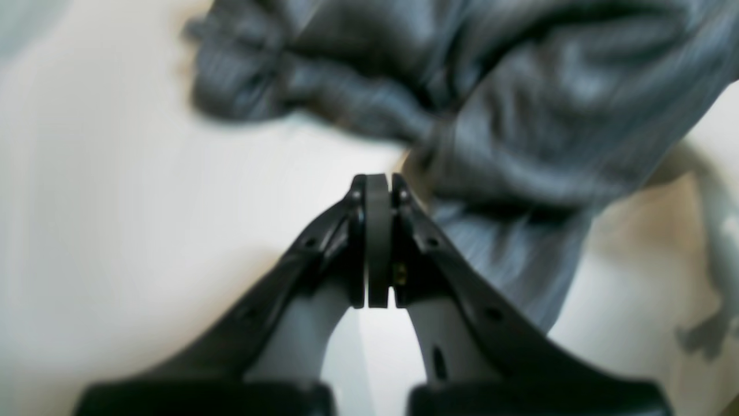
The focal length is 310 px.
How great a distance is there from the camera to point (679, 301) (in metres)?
0.203

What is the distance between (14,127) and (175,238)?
0.427ft

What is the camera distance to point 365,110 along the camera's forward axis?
220 mm

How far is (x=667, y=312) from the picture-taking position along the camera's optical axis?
7.87 inches

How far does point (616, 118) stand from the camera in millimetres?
174

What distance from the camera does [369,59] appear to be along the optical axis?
21.7 centimetres

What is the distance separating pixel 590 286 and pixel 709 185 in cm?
13.8

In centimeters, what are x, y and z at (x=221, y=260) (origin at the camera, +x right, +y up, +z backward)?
(-8.6, -2.7, -17.4)

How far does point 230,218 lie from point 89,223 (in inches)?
2.95

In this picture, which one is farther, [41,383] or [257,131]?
[257,131]

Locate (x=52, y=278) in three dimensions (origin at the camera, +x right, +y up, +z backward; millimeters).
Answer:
(-168, -35, -160)

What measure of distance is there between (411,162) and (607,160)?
118 mm

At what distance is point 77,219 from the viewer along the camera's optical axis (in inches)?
6.77

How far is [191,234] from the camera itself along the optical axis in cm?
17.7

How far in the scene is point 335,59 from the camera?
0.225m

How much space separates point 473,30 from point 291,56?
0.126m

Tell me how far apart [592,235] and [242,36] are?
0.947 feet

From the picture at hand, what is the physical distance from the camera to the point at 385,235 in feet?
0.322

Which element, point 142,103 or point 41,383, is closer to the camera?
point 41,383

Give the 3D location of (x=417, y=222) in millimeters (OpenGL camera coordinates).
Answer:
(12, -3, -93)
